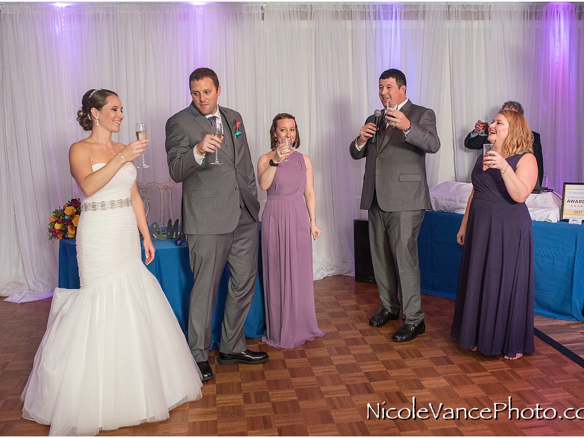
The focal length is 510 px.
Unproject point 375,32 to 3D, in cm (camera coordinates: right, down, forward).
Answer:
(92, -204, 559)

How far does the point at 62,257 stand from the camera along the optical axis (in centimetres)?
375

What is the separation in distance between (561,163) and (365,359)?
4116 millimetres

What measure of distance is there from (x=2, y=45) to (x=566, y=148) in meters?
6.21

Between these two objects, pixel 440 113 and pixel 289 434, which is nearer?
pixel 289 434

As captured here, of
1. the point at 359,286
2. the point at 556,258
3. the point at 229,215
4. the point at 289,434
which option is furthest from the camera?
the point at 359,286

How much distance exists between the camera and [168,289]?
343 cm

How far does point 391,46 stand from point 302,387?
4102 millimetres

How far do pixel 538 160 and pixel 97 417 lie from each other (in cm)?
465

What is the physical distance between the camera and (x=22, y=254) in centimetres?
528

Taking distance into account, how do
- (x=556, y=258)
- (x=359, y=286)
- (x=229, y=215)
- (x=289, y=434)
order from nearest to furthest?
(x=289, y=434) < (x=229, y=215) < (x=556, y=258) < (x=359, y=286)

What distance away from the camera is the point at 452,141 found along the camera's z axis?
19.4ft

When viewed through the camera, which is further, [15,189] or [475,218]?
[15,189]

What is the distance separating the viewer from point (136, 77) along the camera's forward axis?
5286 millimetres

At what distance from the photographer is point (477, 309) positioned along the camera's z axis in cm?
327

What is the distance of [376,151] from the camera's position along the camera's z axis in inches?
148

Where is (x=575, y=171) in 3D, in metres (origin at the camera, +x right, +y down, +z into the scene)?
(3.34, -0.56, 5.98)

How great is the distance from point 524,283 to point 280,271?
158 cm

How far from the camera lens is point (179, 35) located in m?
5.31

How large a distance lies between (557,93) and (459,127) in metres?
1.23

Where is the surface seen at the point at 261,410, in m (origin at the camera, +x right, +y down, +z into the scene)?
(-0.16, 1.00, 2.69)

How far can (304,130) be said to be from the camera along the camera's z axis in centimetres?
574

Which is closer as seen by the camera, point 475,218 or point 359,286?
point 475,218
